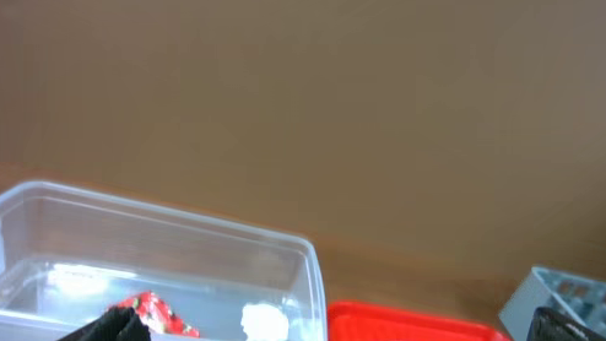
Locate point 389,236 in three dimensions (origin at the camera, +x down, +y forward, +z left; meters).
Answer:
(0.119, 0.709, -0.158)

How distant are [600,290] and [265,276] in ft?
1.829

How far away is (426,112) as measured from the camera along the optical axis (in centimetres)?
62.9

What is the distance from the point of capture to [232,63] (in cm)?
59.1

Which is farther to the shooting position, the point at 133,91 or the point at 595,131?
the point at 595,131

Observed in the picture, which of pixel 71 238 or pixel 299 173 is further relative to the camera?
pixel 299 173

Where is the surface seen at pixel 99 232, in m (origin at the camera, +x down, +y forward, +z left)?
(0.069, 0.458, 0.224)

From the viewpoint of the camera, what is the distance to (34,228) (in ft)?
1.463

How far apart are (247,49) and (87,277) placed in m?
0.357

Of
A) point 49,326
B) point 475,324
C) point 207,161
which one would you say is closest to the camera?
point 49,326

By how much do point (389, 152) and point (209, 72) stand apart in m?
0.304

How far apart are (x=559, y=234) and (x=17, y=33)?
3.102 feet

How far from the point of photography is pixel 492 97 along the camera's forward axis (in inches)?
24.61

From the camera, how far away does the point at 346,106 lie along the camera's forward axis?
0.620 m

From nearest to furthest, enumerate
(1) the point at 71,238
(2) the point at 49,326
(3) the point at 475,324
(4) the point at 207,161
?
(2) the point at 49,326, (1) the point at 71,238, (3) the point at 475,324, (4) the point at 207,161

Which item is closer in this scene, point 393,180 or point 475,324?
point 475,324

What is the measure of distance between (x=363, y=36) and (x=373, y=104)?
0.103 m

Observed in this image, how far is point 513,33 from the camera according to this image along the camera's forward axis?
23.24 inches

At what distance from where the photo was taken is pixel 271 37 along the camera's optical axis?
579 mm

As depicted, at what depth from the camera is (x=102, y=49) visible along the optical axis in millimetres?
578

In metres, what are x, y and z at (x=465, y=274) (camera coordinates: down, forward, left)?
(0.199, 0.730, -0.312)

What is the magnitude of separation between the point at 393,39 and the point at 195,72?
0.292 m

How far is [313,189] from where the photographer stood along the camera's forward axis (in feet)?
2.197
